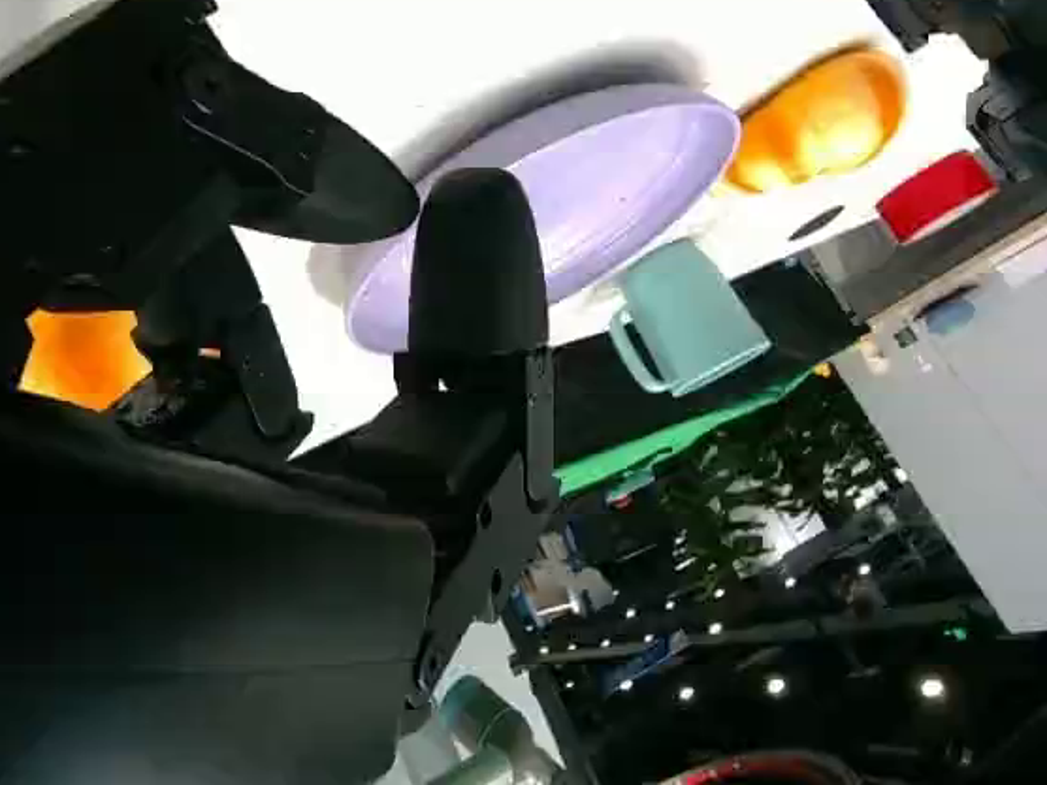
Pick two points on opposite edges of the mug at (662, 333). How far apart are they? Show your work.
Real span ≈ 9.3 cm
Opposite edges: (624, 361), (729, 285)
Span in pixels = √((729 - 624)² + (361 - 285)²) = 130 px
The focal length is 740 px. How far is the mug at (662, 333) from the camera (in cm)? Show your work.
Distance from the camera = focal length × real span / span in pixels = 740 × 9.3 / 130 = 52.9 cm
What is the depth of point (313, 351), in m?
0.402
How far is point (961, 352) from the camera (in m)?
2.260
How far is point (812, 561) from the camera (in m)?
4.099
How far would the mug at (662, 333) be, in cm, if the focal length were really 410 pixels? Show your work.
Distance from the camera = focal length × real span / span in pixels = 410 × 9.3 / 130 = 29.3 cm
